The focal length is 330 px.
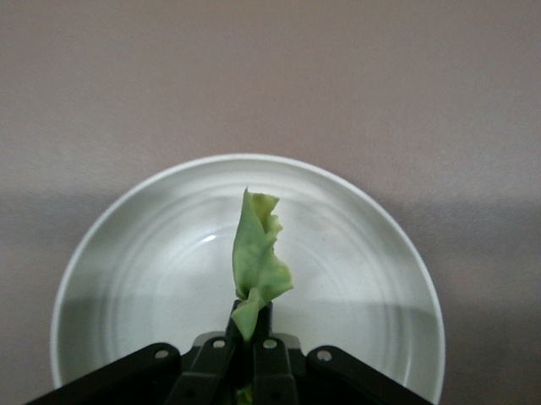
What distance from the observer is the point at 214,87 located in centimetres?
18.8

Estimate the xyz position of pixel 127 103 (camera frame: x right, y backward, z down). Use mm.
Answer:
(-85, -190, -60)

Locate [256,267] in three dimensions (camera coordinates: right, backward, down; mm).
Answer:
(-7, -138, 26)

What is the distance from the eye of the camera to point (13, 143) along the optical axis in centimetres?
19.4

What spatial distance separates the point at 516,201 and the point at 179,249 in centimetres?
19.1

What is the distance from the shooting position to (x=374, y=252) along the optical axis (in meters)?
0.177

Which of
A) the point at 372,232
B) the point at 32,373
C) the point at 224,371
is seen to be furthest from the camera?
the point at 32,373

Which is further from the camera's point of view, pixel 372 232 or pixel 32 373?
pixel 32 373

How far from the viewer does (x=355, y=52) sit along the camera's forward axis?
18.4 centimetres

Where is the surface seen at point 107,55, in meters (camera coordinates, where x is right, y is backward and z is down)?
(-0.097, -0.190, -0.088)

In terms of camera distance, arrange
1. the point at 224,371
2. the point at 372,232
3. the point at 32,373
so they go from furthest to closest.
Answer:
the point at 32,373, the point at 372,232, the point at 224,371

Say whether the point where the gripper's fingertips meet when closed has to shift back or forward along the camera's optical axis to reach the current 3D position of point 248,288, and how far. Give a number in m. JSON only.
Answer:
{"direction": "back", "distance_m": 0.024}

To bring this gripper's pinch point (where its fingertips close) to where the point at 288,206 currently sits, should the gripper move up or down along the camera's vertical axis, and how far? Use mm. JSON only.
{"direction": "up", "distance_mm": 62}

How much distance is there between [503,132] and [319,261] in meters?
0.125

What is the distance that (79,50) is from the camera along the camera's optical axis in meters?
0.191

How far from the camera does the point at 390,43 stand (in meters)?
0.183

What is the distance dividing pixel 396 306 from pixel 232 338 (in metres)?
0.097

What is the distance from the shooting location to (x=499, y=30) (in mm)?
180

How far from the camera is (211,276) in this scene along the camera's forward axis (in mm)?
185

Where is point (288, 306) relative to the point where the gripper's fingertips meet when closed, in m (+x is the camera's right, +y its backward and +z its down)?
(0.019, -0.018, -0.006)

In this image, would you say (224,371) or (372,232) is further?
(372,232)

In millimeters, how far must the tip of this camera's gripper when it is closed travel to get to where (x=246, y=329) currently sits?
36

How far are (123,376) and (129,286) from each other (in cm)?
9.1

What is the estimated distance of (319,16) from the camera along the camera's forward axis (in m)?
0.184

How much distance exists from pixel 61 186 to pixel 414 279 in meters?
0.207
